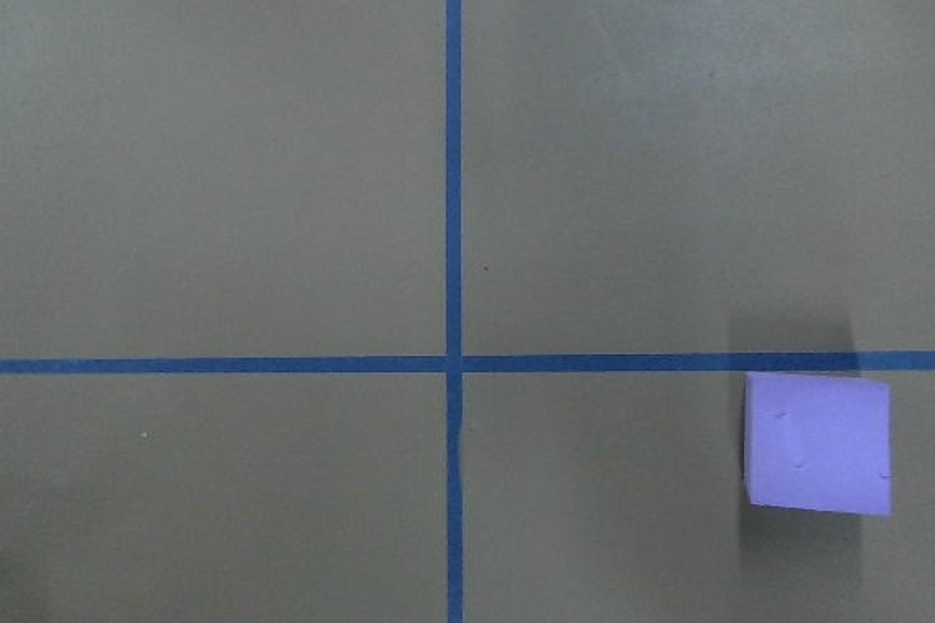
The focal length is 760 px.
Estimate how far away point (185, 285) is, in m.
0.499
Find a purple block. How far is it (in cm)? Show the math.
Location: (817, 430)
Opposite edges: (746, 442), (889, 445)
Span in pixels = √((889 - 746)² + (445 - 442)²) = 143 px
Actual span ≈ 6.3 cm
Depth = focal length × actual span / span in pixels = 760 × 6.3 / 143 = 33.5 cm
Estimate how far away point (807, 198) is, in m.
0.421
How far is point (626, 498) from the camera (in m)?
0.429
